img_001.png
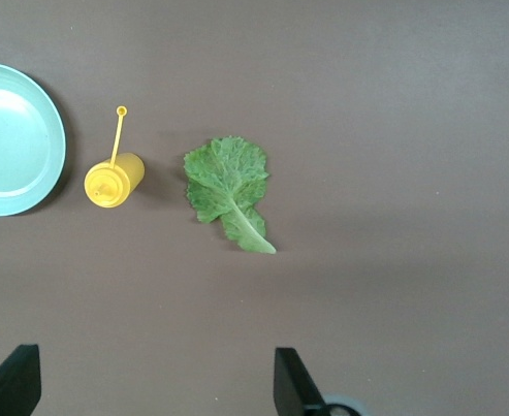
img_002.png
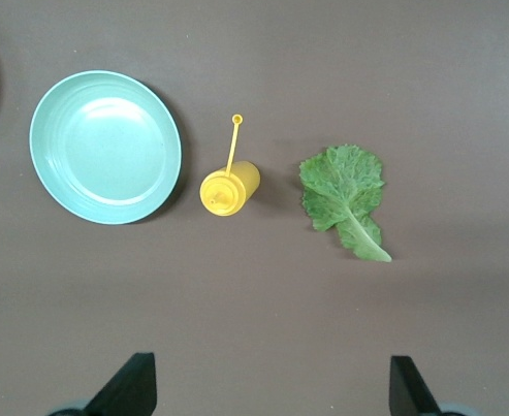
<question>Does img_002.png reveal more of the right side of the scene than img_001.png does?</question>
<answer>no</answer>
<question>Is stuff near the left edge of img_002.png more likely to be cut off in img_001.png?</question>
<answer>yes</answer>
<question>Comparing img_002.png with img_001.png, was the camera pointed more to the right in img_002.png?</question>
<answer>no</answer>
